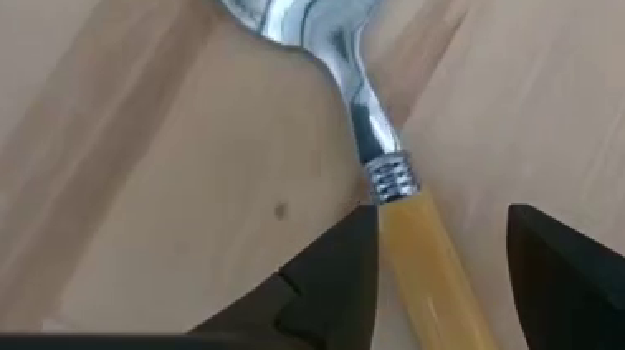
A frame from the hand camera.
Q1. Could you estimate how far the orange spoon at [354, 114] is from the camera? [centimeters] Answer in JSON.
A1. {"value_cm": 12.0}

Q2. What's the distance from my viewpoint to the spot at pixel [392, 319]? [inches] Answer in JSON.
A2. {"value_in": 5.0}

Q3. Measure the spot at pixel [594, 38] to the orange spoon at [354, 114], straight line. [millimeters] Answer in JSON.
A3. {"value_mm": 64}

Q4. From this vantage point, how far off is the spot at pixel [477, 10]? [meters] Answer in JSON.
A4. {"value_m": 0.122}

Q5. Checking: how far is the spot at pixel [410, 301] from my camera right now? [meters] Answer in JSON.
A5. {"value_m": 0.122}

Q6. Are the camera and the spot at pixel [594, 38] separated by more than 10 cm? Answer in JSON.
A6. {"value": true}

